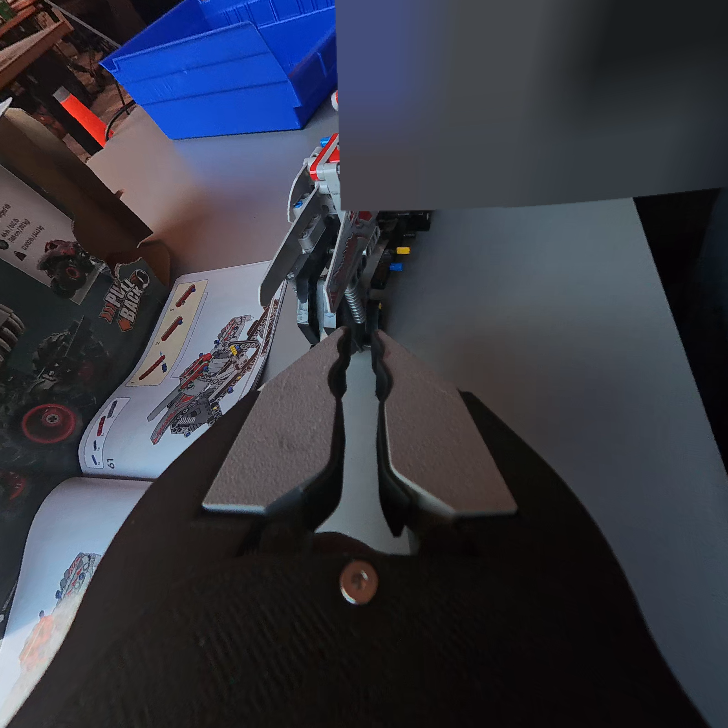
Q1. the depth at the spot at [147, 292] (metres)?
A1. ~0.283 metres

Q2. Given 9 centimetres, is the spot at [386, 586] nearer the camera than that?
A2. yes

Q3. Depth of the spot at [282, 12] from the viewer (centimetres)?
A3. ~44.8 centimetres

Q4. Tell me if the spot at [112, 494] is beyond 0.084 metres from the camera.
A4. yes

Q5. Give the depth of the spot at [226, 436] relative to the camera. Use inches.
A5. ~3.2 inches

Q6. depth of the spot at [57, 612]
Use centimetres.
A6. ~17.8 centimetres

